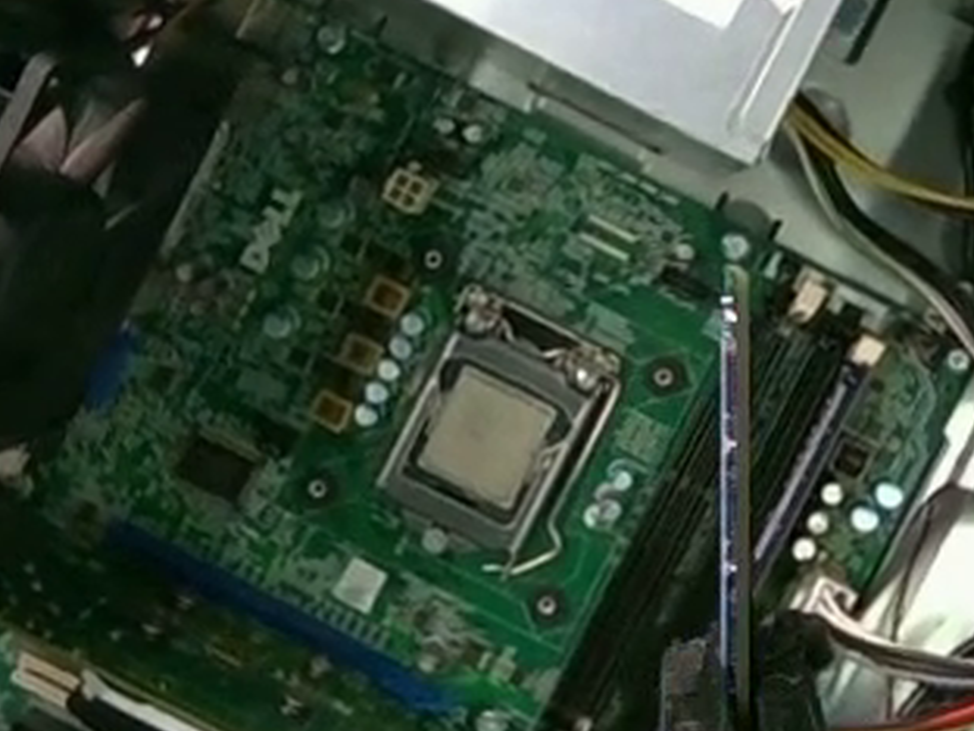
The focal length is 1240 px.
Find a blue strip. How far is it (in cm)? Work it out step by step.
Location: (410, 688)
Edge pixels: (113, 526), (449, 711)
Size in pixels = √((449 − 113)² + (711 − 526)²) = 384 px
True size ≈ 11.1 cm
Depth = focal length × true size ÷ size in pixels = 1240 × 11.1 ÷ 384 = 35.8 cm
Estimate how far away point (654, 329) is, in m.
0.359
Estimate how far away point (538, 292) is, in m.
0.359
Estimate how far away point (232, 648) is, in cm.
32.6
